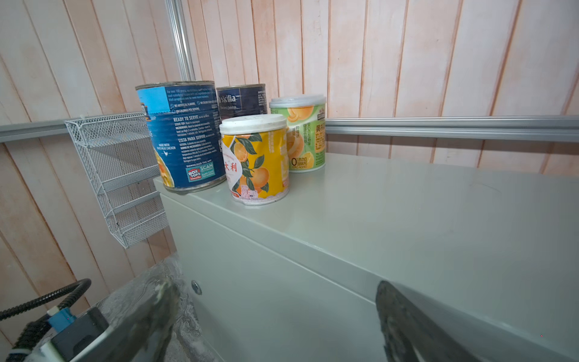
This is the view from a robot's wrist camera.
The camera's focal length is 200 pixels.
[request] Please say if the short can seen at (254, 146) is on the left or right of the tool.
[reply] Pretty sure it's left.
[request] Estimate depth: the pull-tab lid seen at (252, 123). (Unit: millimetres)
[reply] Roughly 172 mm.
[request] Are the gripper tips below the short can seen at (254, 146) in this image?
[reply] Yes.
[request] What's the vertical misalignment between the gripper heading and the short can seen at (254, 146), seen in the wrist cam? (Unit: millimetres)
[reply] Moving 30 mm up aligns it.
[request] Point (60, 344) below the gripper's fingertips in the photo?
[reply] Yes.
